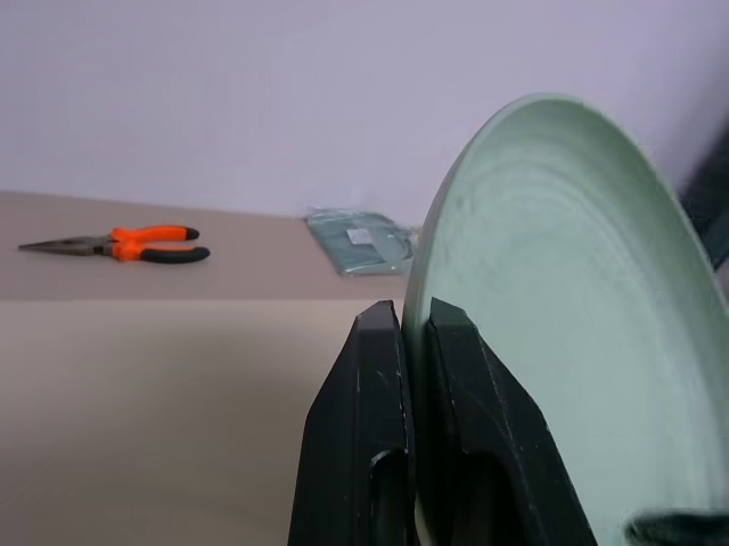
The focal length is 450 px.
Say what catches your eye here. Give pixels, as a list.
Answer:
- clear packet (362,240)

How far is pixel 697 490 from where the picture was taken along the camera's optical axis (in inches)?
7.11

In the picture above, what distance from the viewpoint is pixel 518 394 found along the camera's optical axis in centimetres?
6.7

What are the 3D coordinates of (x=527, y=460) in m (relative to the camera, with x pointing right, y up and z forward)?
(0.022, -0.025, 0.060)

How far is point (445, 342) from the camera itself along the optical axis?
0.07 metres

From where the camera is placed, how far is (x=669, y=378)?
195 millimetres

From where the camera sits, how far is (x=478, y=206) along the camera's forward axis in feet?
0.44

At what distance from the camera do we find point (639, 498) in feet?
0.54

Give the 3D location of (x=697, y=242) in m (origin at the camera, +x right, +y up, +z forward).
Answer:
(0.146, 0.014, 0.197)

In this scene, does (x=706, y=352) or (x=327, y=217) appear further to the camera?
(x=327, y=217)

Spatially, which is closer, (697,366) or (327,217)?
(697,366)

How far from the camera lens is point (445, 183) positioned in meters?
0.11

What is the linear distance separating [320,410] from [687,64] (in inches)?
40.12

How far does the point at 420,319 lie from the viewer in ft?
0.27

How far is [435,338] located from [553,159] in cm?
11.5

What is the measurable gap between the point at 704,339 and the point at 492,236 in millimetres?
136

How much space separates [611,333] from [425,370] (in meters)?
0.14

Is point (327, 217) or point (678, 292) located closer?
point (678, 292)
